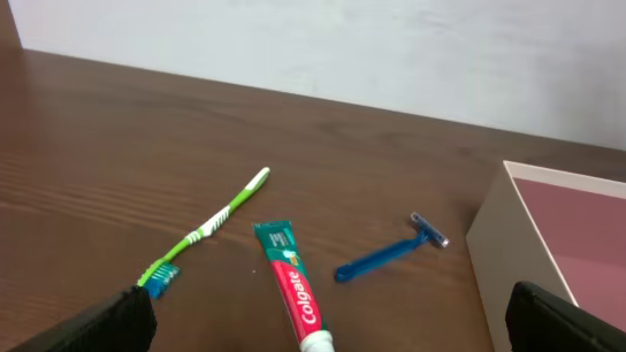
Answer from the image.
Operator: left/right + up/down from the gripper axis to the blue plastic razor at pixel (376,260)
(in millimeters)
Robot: 47 millimeters right, then 139 millimeters down
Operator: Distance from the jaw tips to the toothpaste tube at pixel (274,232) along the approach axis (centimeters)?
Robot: approx. 19.7 centimeters
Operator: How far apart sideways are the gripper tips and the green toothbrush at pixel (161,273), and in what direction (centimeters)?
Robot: 11.9 centimeters left
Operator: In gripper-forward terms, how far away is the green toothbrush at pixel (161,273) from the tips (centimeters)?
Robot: approx. 14.5 centimeters
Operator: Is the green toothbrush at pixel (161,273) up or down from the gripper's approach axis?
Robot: down
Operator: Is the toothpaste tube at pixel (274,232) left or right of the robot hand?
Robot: left
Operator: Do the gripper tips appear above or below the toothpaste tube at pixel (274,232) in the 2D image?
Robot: below
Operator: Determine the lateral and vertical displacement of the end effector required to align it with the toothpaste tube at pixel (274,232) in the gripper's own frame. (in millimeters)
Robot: 41 millimeters left, then 118 millimeters down
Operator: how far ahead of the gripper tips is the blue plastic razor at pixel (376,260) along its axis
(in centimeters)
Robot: approx. 18.5 centimeters
